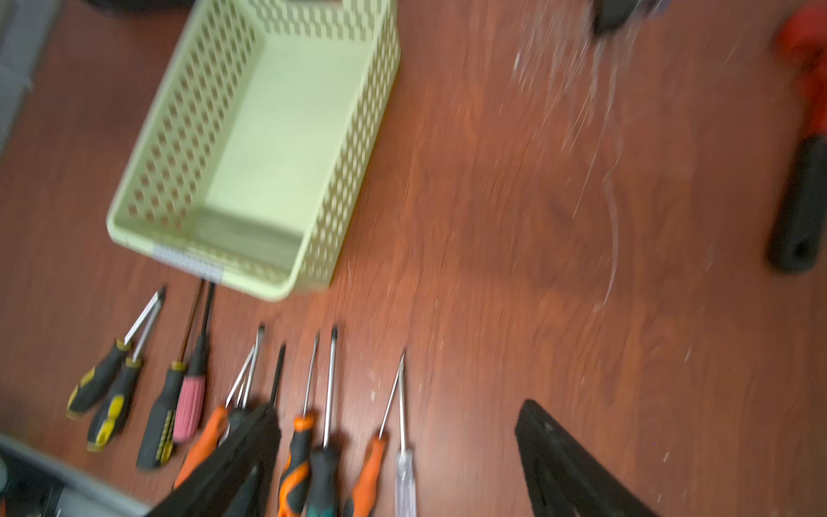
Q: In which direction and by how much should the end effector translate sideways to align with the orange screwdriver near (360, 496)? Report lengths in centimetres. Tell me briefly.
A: About 3.8 centimeters to the left, I think.
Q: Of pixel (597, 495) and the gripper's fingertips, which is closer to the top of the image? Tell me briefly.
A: The gripper's fingertips are closer to the top edge than pixel (597, 495).
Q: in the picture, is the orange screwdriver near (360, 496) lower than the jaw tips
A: Yes.
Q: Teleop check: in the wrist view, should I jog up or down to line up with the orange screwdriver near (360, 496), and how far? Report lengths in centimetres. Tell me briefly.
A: Should be 19.9 centimeters down.
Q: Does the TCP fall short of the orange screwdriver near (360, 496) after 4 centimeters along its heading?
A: Yes
